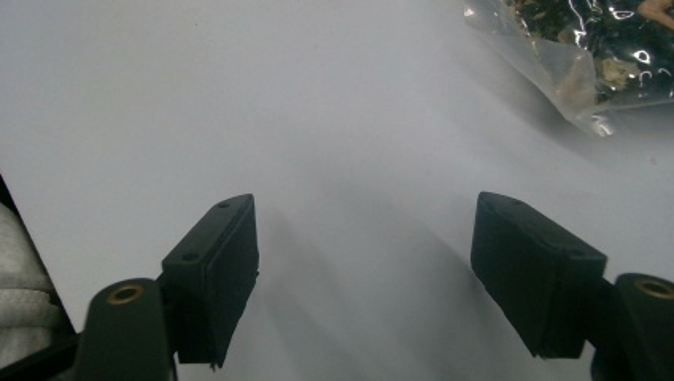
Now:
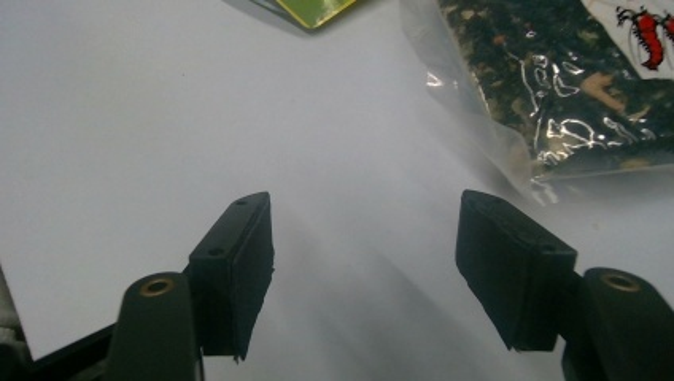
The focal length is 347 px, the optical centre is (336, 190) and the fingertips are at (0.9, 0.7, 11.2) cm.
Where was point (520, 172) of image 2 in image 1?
[572, 102]
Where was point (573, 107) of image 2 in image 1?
[630, 32]
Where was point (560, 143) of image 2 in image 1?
[616, 71]
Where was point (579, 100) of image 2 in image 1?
[636, 24]
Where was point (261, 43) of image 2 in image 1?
out of view
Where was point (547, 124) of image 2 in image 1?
[601, 52]
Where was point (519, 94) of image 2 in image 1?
[566, 22]
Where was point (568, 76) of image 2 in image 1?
[623, 0]
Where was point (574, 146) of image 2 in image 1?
[633, 74]
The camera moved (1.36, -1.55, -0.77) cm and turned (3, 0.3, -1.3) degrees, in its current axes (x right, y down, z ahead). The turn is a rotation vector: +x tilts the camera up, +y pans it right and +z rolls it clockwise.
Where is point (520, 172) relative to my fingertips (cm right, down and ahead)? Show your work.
Same point in image 1: (572, 102)
Lens distortion: small
With the camera's turn undone = (572, 102) rotated by (-3, -0.3, 1.3) degrees = (568, 127)
Shift in x = 568 − 520 = 48 px
Pixels from centre = 568 − 336 = 232 px
Depth = (focal length × move right − pixels from centre × move ahead) ÷ shift = (347 × 1.36 − 232 × (-0.77)) ÷ 48 = (471.92 − (-178.64)) ÷ 48 = 650.56 ÷ 48 = 13.6 cm
Right of the camera = (x − centre x) × depth ÷ focal length = (520 − 336) × 13.6 ÷ 347 = 7.2 cm
Down from the camera = (y − centre y) × depth ÷ focal length = (172 − 190) × 13.6 ÷ 347 = -0.7 cm
Offset = (right, down, depth) − fingertips = (7.2, -0.7, 13.6) − (0.9, 0.7, 11.2) = (6.3, -1.4, 2.4) cm
Between the fingers? no
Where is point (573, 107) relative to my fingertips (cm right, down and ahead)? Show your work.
Same point in image 1: (630, 32)
Lens distortion: small
With the camera's turn undone = (630, 32) rotated by (-3, -0.3, 1.3) degrees = (624, 61)
Shift in x = 624 − 573 = 51 px
Pixels from centre = 624 − 336 = 288 px
Depth = (focal length × move right − pixels from centre × move ahead) ÷ shift = (347 × 1.36 − 288 × (-0.77)) ÷ 51 = (471.92 − (-221.76)) ÷ 51 = 693.68 ÷ 51 = 13.6 cm
Right of the camera = (x − centre x) × depth ÷ focal length = (573 − 336) × 13.6 ÷ 347 = 9.3 cm
Down from the camera = (y − centre y) × depth ÷ focal length = (107 − 190) × 13.6 ÷ 347 = -3.3 cm
Offset = (right, down, depth) − fingertips = (9.3, -3.3, 13.6) − (0.9, 0.7, 11.2) = (8.4, -4.0, 2.4) cm
Between the fingers? no
